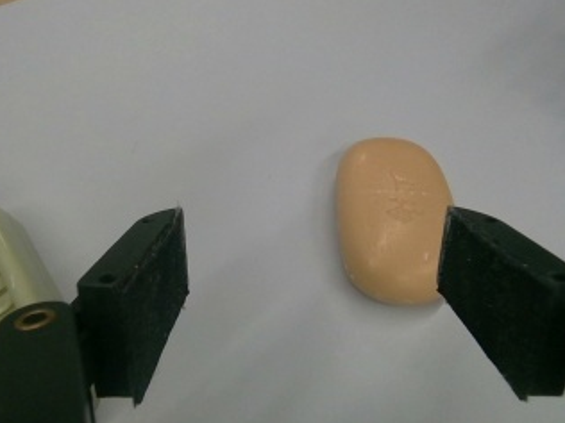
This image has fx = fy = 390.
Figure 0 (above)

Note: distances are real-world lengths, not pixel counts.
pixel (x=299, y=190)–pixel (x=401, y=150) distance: 6 centimeters
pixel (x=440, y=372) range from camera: 17 centimeters
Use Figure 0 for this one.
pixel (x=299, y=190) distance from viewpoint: 21 centimeters
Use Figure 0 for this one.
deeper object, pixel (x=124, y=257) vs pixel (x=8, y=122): pixel (x=8, y=122)
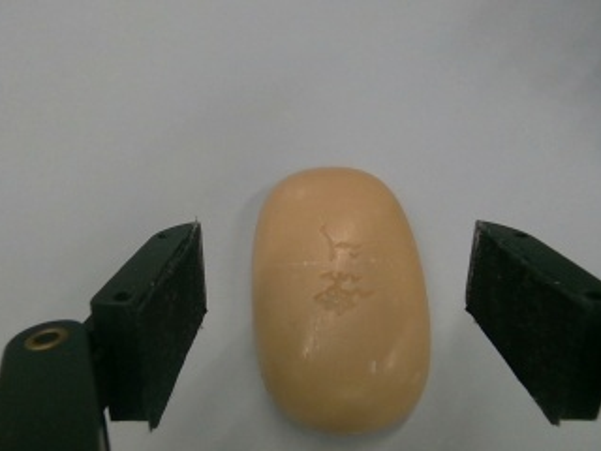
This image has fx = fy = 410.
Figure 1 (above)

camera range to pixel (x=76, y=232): 16 centimeters
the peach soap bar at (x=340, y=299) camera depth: 12 centimeters
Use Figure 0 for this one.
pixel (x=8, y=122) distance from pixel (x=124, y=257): 22 centimeters
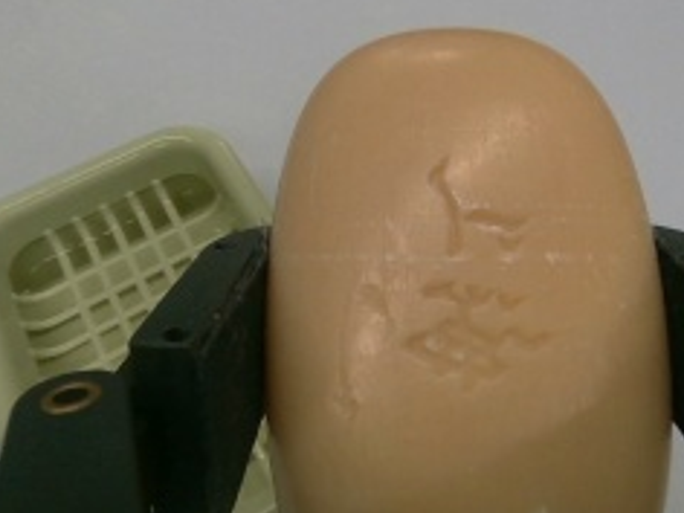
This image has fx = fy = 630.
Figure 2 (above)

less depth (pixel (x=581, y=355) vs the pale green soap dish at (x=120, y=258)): pixel (x=581, y=355)
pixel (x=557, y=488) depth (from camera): 7 centimeters
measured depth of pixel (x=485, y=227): 7 centimeters
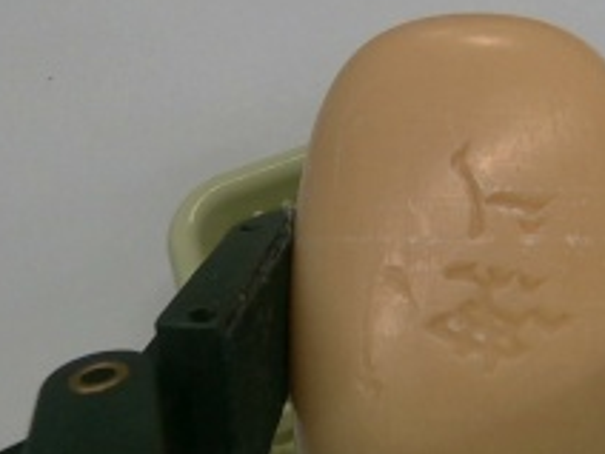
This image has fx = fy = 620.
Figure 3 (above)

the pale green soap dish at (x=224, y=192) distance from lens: 18 centimeters
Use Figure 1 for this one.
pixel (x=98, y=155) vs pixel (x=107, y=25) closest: pixel (x=98, y=155)
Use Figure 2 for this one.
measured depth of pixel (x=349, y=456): 7 centimeters
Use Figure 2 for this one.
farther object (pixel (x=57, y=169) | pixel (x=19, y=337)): pixel (x=57, y=169)
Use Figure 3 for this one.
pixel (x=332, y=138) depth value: 8 centimeters
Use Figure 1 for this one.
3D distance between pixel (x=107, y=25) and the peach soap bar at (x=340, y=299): 20 centimeters
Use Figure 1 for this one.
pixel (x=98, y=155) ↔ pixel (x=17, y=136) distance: 4 centimeters
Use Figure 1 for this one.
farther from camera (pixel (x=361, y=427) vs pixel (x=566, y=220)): pixel (x=566, y=220)
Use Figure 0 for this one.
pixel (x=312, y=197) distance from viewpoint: 21 centimeters
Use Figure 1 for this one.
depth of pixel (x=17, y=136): 19 centimeters
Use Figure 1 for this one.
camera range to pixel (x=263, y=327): 13 centimeters
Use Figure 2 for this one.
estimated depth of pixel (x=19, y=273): 20 centimeters
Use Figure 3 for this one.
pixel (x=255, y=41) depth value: 25 centimeters
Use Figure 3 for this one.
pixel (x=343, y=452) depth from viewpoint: 7 centimeters
